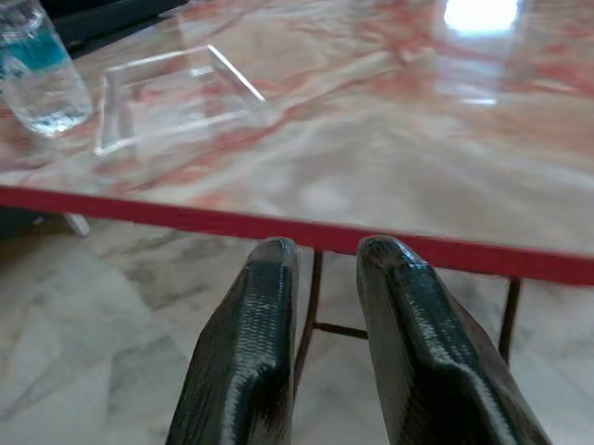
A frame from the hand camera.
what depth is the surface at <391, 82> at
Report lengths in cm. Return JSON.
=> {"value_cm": 30.9}
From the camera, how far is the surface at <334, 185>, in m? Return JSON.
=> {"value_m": 0.204}
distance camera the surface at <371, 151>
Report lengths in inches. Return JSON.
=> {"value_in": 8.9}
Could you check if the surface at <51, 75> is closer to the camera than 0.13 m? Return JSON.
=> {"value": false}
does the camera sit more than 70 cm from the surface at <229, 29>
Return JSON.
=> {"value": false}
